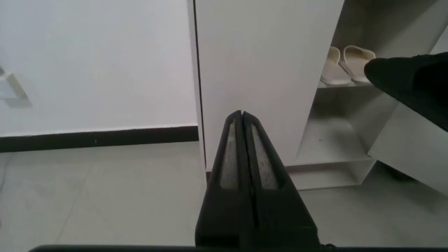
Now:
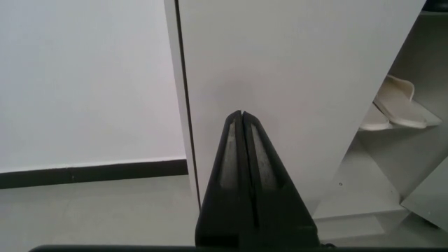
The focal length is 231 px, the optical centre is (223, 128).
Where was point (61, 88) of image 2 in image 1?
[93, 59]
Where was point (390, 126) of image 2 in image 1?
[352, 83]
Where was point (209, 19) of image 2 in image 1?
out of view
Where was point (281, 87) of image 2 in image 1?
[263, 37]
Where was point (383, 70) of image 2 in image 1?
[332, 27]
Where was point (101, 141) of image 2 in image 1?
[121, 108]
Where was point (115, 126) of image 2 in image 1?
[134, 94]
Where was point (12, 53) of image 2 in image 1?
[58, 29]
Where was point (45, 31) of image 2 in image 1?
[85, 11]
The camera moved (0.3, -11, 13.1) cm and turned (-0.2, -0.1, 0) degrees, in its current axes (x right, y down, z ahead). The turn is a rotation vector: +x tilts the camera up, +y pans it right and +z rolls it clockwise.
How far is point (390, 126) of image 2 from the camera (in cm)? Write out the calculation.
Match in image 1: (352, 83)
Lens distortion: small
Without the rotation = (352, 83) rotated by (0.2, 0.1, 0) degrees = (353, 82)
Parallax in y = 82 − 126 = -44 px
Pixels from centre = 82 − 128 = -46 px
Depth = (focal length × move down − pixels from centre × move ahead) / parallax = (231 × (-11) − (-46) × 13.1) / (-44) = (-2541 − (-602.6)) / (-44) = -1938.4 / (-44) = 44.1 cm
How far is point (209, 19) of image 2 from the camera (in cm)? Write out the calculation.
Match in image 1: out of view, so can't triangulate
Depth ≈ 20.3 cm
